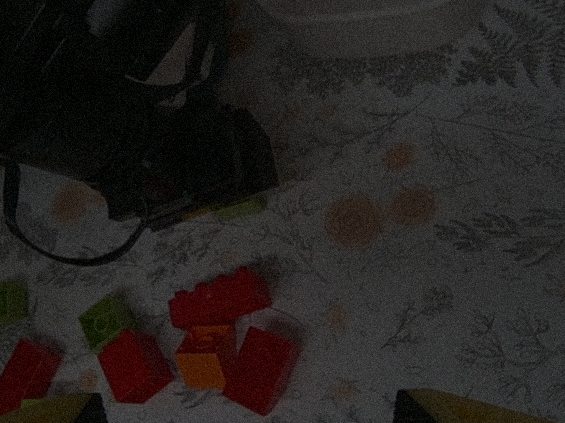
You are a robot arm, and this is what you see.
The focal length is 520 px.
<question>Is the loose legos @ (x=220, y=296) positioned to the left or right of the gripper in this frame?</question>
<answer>Left.</answer>
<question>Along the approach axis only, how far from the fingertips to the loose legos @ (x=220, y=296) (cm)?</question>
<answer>21.7 centimeters.</answer>
